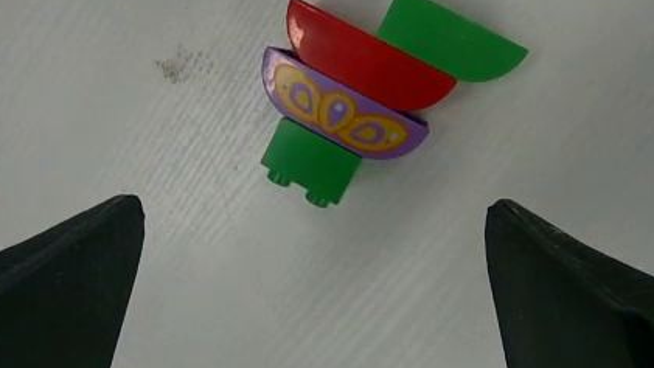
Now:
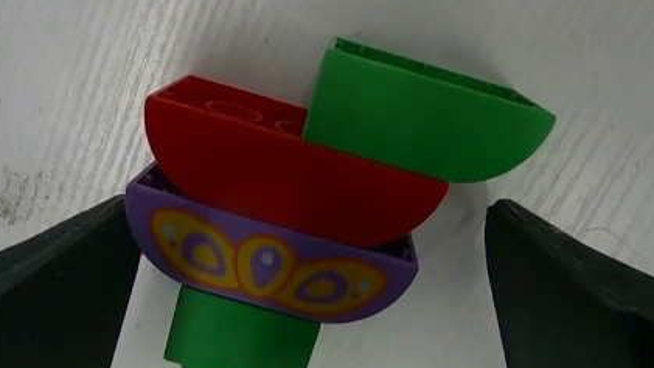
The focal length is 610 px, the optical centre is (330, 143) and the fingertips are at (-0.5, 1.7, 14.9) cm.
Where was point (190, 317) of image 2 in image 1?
[282, 138]
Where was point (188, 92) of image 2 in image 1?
[311, 6]
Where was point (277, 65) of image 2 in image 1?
[368, 7]
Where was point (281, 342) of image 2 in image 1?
[335, 165]
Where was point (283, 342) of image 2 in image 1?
[336, 165]
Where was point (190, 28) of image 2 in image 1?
out of view
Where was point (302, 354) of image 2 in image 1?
[346, 176]
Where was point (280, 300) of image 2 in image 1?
[340, 136]
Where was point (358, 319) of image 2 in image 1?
[387, 158]
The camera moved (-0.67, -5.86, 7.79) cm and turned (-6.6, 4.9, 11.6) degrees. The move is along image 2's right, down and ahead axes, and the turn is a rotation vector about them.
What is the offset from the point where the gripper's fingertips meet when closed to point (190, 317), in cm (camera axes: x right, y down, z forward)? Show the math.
In image 1: (282, 138)
Lens distortion: small
With the camera's turn undone = (282, 138) rotated by (6.6, -4.9, -11.6) degrees = (222, 83)
Parallax in y = 83 − 317 = -234 px
Pixels from centre = 83 − 143 = -60 px
Depth = (focal length × move down − pixels from centre × move ahead) ÷ parallax = (610 × (-5.86) − (-60) × 7.79) ÷ (-234) = (-3574.6 − (-467.4)) ÷ (-234) = -3107.2 ÷ (-234) = 13.3 cm
Right of the camera = (x − centre x) × depth ÷ focal length = (190 − 330) × 13.3 ÷ 610 = -3.1 cm
Down from the camera = (y − centre y) × depth ÷ focal length = (317 − 143) × 13.3 ÷ 610 = 3.8 cm
Offset = (right, down, depth) − fingertips = (-3.1, 3.8, 13.3) − (-0.5, 1.7, 14.9) = (-2.6, 2.1, -1.6) cm
Between the fingers? maybe
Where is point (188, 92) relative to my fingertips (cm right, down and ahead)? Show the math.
In image 1: (311, 6)
Lens distortion: small
With the camera's turn undone = (311, 6) rotated by (6.6, -4.9, -11.6) degrees = (222, -59)
Parallax in y = -59 − 92 = -151 px
Pixels from centre = -59 − 143 = -202 px
Depth = (focal length × move down − pixels from centre × move ahead) ÷ parallax = (610 × (-5.86) − (-202) × 7.79) ÷ (-151) = (-3574.6 − (-1573.58)) ÷ (-151) = -2001.02 ÷ (-151) = 13.3 cm
Right of the camera = (x − centre x) × depth ÷ focal length = (188 − 330) × 13.3 ÷ 610 = -3.1 cm
Down from the camera = (y − centre y) × depth ÷ focal length = (92 − 143) × 13.3 ÷ 610 = -1.1 cm
Offset = (right, down, depth) − fingertips = (-3.1, -1.1, 13.3) − (-0.5, 1.7, 14.9) = (-2.6, -2.8, -1.6) cm
Between the fingers? no
